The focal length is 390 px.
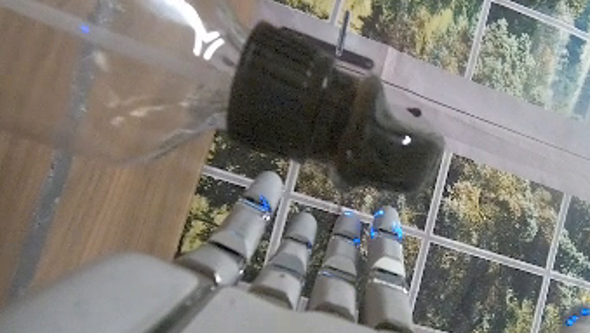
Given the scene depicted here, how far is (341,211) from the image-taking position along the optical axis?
0.514 meters

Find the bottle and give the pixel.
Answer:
[93, 60]

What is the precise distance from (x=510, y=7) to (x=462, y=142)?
0.193 m

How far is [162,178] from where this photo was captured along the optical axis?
1.373 feet

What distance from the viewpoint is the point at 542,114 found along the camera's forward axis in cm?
51.1

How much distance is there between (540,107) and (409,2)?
9.08 inches

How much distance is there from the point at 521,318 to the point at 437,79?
1.117 ft

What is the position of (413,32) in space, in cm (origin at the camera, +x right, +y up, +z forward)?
(16.4, 16.9, 53.6)

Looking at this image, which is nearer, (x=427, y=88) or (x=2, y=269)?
(x=2, y=269)

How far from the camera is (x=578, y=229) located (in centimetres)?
49.3

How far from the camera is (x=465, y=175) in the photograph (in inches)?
20.12

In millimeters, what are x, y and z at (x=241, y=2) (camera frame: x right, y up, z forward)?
(-51, 164, 488)

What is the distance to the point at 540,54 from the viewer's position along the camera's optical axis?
1.702 ft

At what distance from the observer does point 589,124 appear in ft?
1.654

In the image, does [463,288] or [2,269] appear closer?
[2,269]

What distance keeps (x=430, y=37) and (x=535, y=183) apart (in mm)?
244

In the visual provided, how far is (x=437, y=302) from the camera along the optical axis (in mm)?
496
